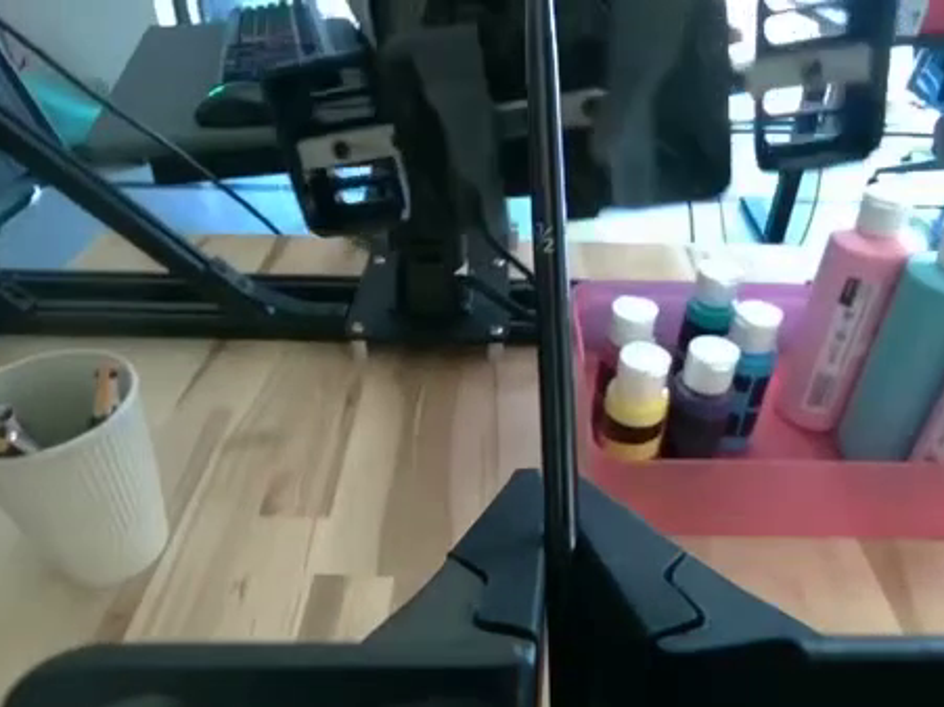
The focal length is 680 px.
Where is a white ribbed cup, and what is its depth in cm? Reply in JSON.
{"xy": [74, 492], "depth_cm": 31.2}
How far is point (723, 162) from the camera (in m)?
0.186
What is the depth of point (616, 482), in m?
0.367
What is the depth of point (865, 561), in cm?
38.1
